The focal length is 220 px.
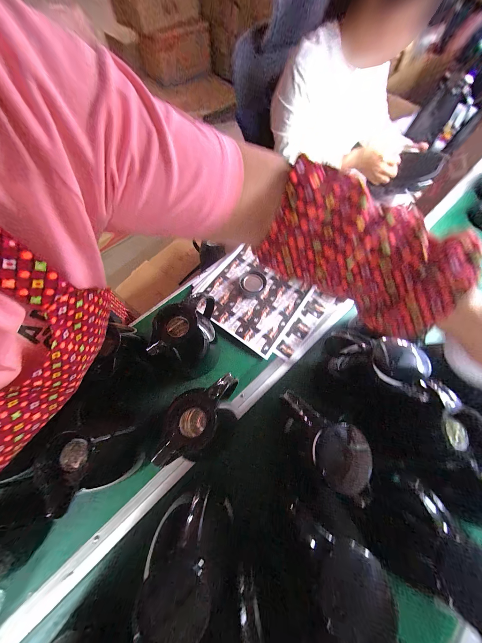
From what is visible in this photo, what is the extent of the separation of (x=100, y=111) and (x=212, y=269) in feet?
1.561

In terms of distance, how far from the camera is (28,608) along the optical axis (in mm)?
344

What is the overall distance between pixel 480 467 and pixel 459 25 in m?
1.628

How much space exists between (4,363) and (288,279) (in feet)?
1.738

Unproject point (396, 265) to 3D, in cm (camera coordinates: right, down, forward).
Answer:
(14.7, -5.3, 20.3)

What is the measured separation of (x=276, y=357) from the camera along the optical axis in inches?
20.89

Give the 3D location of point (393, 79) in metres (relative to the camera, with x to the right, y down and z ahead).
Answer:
(0.751, -1.192, 1.063)

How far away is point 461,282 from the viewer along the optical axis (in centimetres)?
18.1

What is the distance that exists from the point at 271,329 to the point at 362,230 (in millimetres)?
359

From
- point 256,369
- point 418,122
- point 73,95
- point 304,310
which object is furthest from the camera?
point 418,122

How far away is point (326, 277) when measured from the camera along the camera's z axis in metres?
0.235

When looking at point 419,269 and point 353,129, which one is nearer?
point 419,269

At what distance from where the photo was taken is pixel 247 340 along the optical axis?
0.531 metres

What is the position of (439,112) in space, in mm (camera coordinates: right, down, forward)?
(661, -694, 717)

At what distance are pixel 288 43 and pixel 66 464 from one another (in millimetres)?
835

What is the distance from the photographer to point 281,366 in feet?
1.705

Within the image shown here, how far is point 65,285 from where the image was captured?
184 mm

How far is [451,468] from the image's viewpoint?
1.069 feet

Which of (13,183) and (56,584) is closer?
(13,183)

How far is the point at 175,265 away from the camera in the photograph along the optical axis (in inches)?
38.73

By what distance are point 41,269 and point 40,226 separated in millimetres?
34

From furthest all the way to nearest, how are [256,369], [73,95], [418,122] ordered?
[418,122], [256,369], [73,95]

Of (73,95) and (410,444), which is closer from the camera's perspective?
(73,95)
